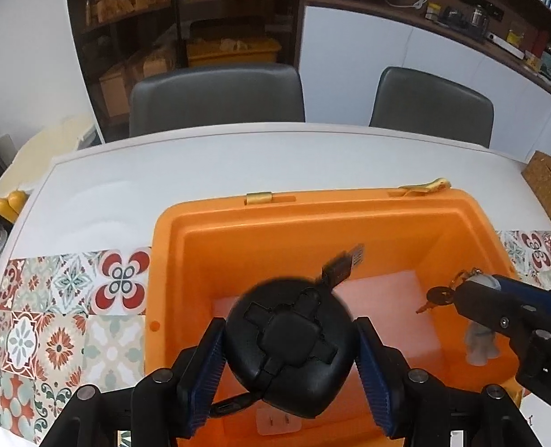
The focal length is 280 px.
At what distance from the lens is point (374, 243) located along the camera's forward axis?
0.26 meters

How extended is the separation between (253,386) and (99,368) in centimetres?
27.8

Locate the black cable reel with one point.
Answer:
[291,353]

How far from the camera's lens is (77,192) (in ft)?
1.41

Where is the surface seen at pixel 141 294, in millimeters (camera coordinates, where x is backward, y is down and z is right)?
(-310, 84, -171)

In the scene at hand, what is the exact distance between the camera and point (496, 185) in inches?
19.35

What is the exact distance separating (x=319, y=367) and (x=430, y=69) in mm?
1182

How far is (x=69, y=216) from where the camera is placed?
39.3 centimetres

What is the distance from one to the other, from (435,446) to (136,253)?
385 millimetres

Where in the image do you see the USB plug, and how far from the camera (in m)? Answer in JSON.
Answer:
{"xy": [345, 263], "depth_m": 0.122}

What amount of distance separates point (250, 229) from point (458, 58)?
1179mm

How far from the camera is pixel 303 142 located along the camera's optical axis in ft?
1.70

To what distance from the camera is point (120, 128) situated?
1058mm

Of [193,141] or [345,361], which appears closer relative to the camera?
[345,361]

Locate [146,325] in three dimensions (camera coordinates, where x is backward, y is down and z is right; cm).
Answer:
(-14.5, 5.9, -7.9)

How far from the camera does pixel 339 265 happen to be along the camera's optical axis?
0.12 m

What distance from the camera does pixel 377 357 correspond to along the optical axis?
0.08 metres

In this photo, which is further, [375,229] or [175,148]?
[175,148]

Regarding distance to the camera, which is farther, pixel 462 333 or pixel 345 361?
pixel 462 333
